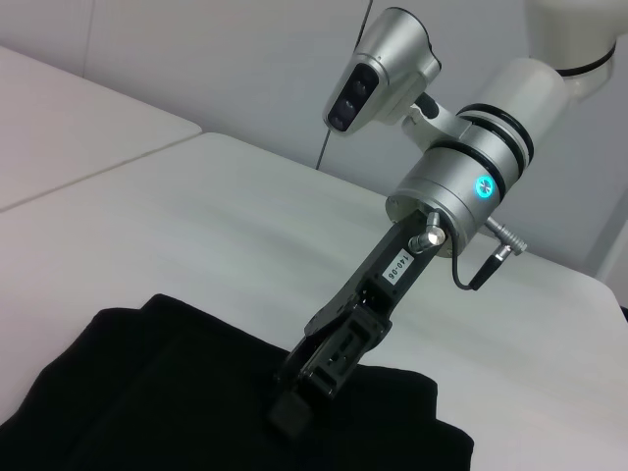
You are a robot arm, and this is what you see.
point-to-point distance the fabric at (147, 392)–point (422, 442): 17.4 cm
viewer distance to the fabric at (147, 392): 35.5 cm
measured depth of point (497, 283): 67.9 cm
